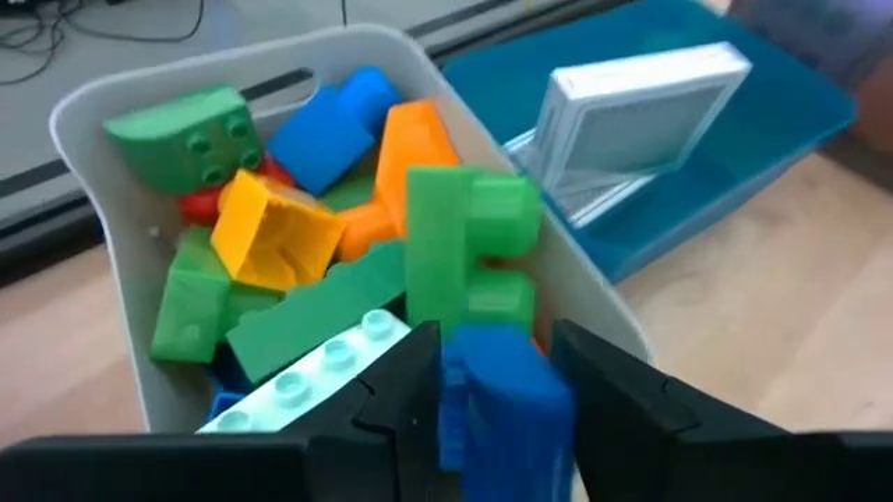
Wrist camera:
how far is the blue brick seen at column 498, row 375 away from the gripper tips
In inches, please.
0.6 inches away.
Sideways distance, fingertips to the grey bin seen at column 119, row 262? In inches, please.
Should be 4.9 inches to the left.
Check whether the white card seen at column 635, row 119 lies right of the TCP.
Yes
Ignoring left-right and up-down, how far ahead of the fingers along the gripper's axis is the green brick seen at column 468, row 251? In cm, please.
4.1 centimeters.
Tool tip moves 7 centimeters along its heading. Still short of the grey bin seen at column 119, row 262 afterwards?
No
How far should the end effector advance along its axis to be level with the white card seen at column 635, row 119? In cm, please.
Approx. 11.7 centimeters.
